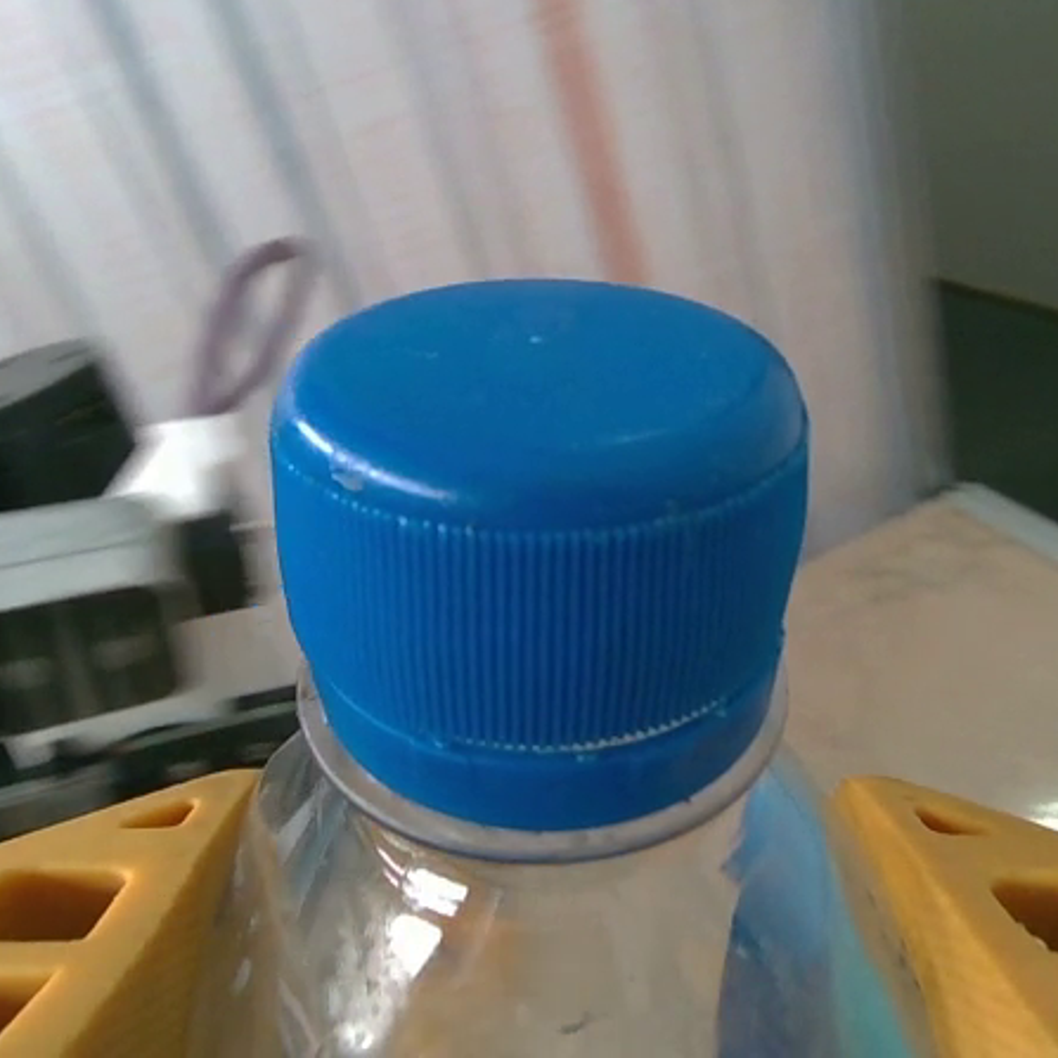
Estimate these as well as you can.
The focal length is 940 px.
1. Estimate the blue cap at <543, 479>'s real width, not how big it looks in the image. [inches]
around 1.6 in
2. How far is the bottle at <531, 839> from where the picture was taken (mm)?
around 71 mm
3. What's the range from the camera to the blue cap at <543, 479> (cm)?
around 6.2 cm
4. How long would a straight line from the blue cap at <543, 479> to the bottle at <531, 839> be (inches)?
around 1.1 in
